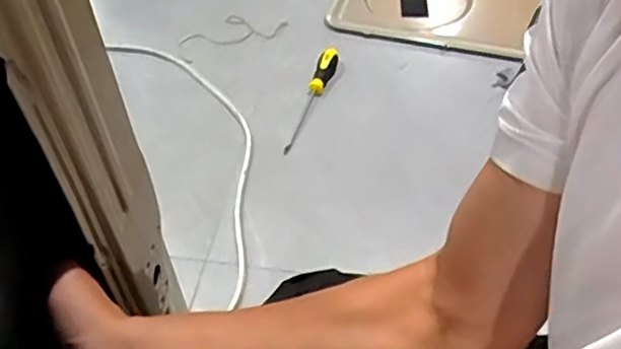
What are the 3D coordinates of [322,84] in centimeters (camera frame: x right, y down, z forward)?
(2.0, -15.4, 109.6)

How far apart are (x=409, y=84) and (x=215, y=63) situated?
13.85 inches

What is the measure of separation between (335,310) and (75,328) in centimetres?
15.6

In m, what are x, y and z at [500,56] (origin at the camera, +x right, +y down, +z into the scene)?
(0.337, -0.209, 1.130)

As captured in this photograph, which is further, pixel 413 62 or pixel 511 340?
pixel 413 62

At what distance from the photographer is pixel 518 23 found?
1.209 meters

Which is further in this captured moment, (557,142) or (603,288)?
(557,142)

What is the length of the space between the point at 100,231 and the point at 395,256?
1.896 ft

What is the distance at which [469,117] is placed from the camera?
1.056 m

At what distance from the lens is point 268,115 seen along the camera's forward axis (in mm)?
1062

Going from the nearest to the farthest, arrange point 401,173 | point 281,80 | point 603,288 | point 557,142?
1. point 603,288
2. point 557,142
3. point 401,173
4. point 281,80

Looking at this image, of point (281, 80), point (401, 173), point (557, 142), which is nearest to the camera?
point (557, 142)

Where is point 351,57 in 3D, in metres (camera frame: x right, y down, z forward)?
(0.073, -0.209, 1.140)

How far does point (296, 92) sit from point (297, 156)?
14.6cm

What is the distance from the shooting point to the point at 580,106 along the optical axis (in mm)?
282

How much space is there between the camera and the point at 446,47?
1.161 metres

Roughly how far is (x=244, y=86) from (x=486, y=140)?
42.0 cm

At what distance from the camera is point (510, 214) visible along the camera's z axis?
13.21 inches

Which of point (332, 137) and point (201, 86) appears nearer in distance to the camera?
point (332, 137)

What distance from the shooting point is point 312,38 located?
1.187 meters

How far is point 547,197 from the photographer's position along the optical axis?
321 mm

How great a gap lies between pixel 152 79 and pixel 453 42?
1.808 ft

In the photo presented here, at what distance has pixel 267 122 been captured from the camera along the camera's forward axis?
1053 mm
